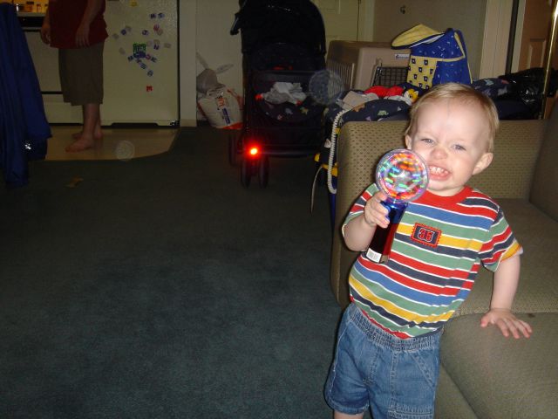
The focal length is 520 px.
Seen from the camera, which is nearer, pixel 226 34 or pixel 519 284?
pixel 519 284

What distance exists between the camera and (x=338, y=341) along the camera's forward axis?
3.59ft

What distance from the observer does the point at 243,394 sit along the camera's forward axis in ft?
4.65

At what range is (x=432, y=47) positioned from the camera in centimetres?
197

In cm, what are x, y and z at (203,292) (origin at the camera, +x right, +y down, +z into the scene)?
(-29, 32, 197)

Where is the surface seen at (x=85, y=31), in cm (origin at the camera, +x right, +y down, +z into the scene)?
(-142, -131, 382)

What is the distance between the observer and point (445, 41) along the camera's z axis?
75.9 inches

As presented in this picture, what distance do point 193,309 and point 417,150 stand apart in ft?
3.81

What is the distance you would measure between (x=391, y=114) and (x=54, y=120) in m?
4.31

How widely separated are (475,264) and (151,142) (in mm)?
3899

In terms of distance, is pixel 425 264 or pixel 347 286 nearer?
pixel 425 264

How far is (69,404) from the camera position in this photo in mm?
1361

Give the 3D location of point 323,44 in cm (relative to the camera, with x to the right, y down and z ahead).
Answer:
(27, -102, 323)

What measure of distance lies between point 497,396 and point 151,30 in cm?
496

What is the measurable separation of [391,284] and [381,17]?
462cm

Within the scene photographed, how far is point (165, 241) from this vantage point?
2.43 m

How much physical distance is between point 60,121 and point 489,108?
16.3 ft

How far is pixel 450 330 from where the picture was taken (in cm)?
109

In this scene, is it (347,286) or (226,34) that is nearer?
(347,286)

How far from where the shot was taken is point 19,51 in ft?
8.67

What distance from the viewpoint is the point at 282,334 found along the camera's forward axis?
170cm

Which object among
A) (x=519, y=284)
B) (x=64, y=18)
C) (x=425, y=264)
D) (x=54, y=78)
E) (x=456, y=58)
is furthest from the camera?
(x=54, y=78)

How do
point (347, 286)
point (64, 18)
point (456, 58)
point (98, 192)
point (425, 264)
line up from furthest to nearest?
point (64, 18), point (98, 192), point (456, 58), point (347, 286), point (425, 264)
